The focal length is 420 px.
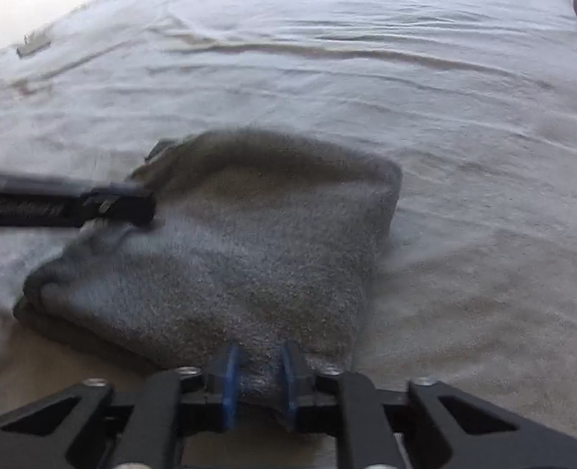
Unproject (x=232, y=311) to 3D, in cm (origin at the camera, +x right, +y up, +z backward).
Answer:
(-2.1, -2.9, -15.9)

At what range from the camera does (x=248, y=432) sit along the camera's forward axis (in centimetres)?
15.6

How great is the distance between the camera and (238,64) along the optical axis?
1.497ft

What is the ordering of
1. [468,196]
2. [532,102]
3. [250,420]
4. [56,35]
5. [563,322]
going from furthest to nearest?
[56,35]
[532,102]
[468,196]
[563,322]
[250,420]

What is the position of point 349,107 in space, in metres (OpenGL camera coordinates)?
(0.053, 0.108, -0.348)

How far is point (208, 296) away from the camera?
16.5 centimetres

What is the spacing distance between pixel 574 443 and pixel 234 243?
15.4 cm

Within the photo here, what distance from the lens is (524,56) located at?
1.327ft

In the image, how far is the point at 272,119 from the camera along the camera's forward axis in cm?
34.9

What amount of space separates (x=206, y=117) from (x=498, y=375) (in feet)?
1.026

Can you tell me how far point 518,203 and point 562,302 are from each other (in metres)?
0.079

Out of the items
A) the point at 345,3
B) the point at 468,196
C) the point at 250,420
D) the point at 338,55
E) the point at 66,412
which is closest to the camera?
the point at 66,412

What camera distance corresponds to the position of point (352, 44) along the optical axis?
0.462 meters

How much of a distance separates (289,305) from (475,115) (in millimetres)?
257

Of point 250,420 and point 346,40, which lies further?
point 346,40

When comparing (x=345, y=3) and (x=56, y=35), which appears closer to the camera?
(x=345, y=3)

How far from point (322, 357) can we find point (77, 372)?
125 mm

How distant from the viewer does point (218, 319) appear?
15.6 cm

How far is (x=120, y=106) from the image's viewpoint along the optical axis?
1.405ft

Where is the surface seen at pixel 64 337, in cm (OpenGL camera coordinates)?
(-11.6, -5.3, -19.4)

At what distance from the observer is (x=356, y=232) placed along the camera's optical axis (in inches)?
7.44

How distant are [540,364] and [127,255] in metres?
0.200

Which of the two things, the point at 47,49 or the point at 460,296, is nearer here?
the point at 460,296
